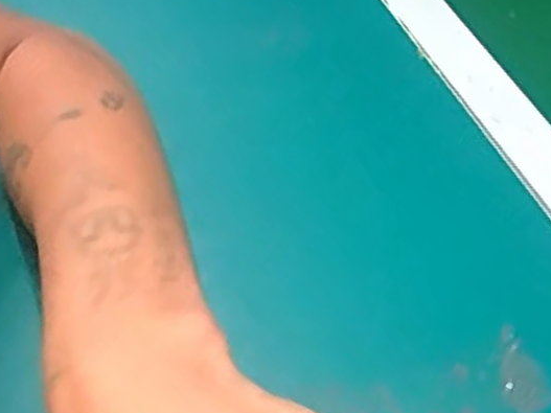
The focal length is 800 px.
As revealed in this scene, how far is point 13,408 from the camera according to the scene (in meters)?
0.372

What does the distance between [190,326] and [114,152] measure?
0.102 meters

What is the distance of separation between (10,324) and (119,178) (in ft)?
0.392

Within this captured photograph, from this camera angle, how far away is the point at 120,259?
0.933ft

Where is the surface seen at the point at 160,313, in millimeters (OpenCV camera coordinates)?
(-35, 34, 263)

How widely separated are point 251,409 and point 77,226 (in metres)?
0.098

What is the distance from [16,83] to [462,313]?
0.239m

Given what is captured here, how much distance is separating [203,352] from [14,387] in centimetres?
15.8

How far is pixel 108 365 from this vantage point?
0.250m

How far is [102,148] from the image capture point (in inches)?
13.18

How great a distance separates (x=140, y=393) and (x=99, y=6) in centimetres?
42.2

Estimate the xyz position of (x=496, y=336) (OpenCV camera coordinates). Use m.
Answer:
(0.109, 0.064, 0.385)

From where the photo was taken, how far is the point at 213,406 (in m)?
0.243

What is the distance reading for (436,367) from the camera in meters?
0.384

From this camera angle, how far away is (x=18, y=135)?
35.5 centimetres

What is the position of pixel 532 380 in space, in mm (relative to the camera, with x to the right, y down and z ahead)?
(122, 83, 371)

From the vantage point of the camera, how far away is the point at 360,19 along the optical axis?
1.824 ft

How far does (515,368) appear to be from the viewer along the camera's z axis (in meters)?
0.376
